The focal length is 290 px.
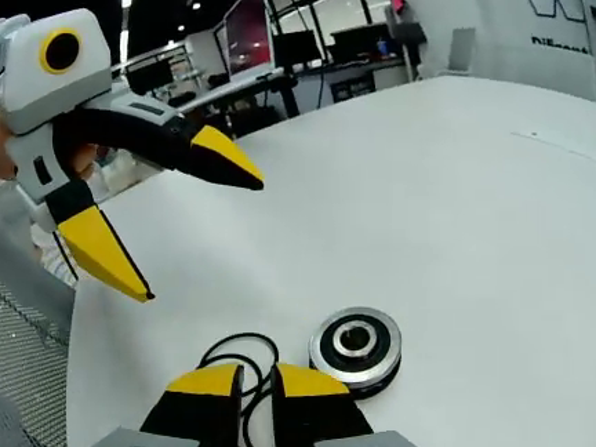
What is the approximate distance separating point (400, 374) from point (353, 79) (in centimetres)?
211.6

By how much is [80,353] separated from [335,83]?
2.050 metres

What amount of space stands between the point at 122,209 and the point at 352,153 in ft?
1.167

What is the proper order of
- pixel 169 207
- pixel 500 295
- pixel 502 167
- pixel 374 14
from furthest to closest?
pixel 374 14, pixel 169 207, pixel 502 167, pixel 500 295

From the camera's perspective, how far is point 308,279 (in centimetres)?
18.9

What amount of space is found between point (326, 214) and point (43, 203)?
21.3 cm

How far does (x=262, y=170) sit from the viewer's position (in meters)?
0.386

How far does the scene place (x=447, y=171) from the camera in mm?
279

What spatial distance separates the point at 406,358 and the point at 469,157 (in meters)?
0.265

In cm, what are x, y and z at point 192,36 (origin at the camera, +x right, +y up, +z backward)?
(-169.3, 322.0, -400.8)

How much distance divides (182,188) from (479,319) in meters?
0.397

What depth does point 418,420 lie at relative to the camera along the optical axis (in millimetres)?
96

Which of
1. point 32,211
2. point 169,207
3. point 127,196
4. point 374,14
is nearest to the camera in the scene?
point 32,211

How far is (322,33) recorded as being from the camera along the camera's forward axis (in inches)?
135.46

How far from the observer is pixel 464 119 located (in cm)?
41.7

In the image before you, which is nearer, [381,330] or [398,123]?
[381,330]

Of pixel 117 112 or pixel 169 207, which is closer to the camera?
pixel 117 112

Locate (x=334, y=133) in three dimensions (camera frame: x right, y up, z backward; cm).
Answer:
(6.4, 15.0, -46.9)

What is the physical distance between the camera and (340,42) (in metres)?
2.479

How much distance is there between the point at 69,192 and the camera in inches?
4.31

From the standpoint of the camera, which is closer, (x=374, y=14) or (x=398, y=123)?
(x=398, y=123)

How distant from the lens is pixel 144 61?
3769 mm

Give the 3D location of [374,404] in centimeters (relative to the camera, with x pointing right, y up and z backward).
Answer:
(3.6, -7.9, -10.8)
